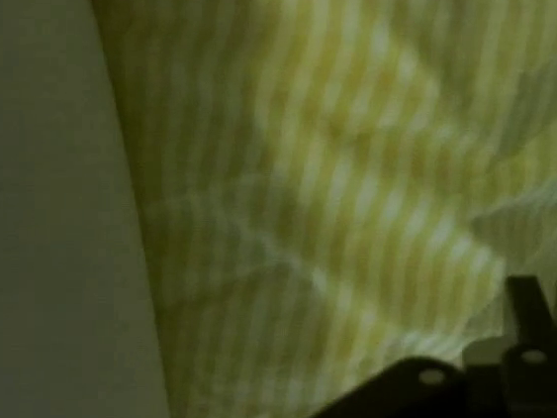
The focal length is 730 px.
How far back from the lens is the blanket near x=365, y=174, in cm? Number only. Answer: 19.7
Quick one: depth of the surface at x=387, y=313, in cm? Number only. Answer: 21.3
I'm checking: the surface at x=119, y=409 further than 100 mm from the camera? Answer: Yep
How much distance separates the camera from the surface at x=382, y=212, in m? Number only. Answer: 0.201
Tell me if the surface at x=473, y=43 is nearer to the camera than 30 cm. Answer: Yep
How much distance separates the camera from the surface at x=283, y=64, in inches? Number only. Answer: 7.4
